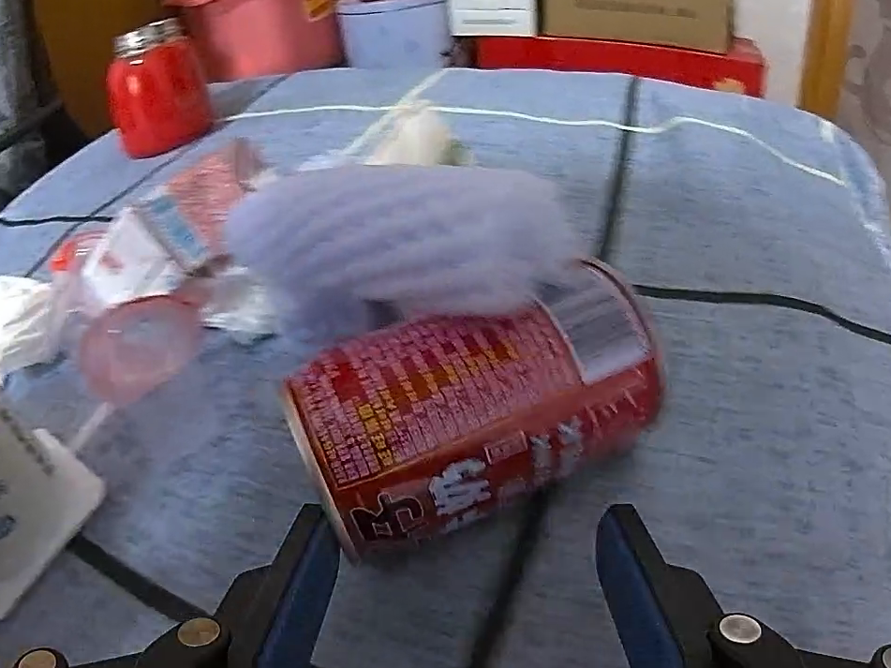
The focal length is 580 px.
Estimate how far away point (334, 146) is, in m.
0.326
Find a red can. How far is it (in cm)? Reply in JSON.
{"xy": [423, 423], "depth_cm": 11.8}
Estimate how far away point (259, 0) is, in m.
0.638
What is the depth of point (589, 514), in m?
0.144
